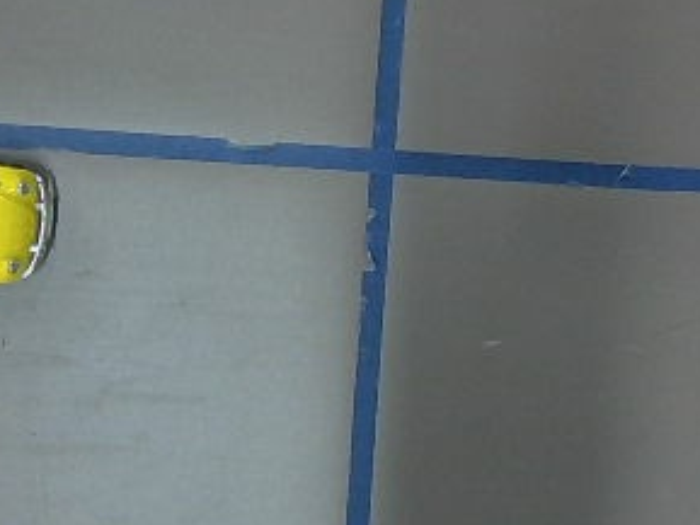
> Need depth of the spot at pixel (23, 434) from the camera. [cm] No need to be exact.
Roughly 49 centimetres from the viewpoint.
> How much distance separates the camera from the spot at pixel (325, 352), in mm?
Its depth is about 477 millimetres.
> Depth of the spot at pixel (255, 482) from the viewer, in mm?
485 millimetres or so.
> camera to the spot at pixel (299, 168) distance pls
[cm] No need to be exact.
It's about 47 centimetres away.
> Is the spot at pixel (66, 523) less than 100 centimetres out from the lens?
yes
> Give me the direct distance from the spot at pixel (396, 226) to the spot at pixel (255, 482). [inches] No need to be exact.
That's roughly 5 inches.
